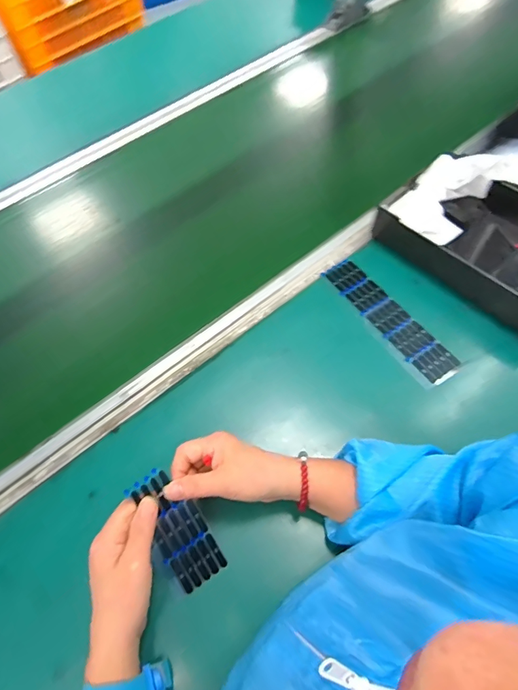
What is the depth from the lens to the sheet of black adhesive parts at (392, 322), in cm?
54.2
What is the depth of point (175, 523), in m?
0.398
